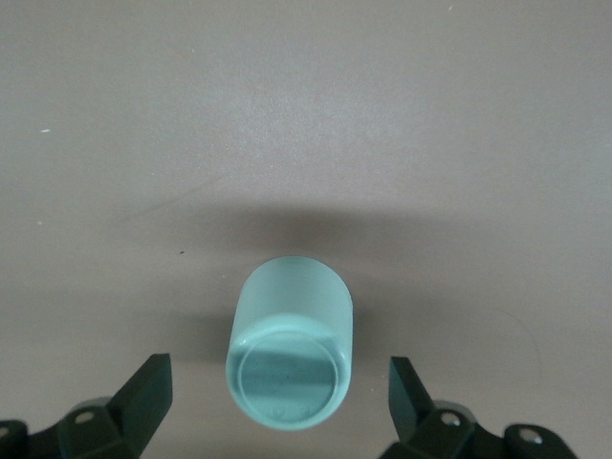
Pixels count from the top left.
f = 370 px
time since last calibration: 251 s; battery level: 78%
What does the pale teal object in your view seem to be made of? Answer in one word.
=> Plastic
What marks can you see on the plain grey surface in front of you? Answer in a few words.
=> Faint scratches and tiny specks
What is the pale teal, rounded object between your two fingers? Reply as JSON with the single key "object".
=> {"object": "cup"}
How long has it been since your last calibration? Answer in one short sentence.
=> It has been 251 s since the last calibration.
